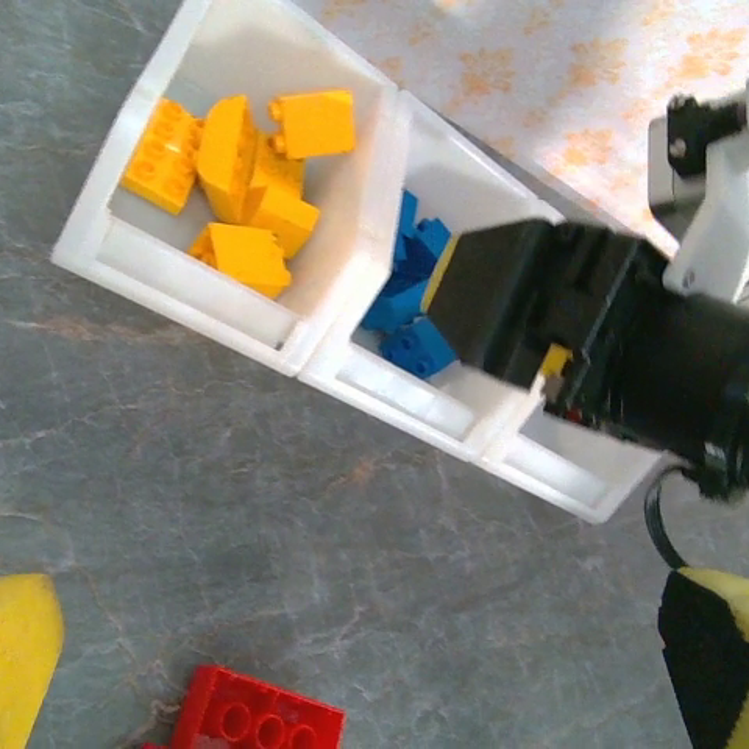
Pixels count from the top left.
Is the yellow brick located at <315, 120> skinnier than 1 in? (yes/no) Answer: no
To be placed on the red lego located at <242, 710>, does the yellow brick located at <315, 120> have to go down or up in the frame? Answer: down
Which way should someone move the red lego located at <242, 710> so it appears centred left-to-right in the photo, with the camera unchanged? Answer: right
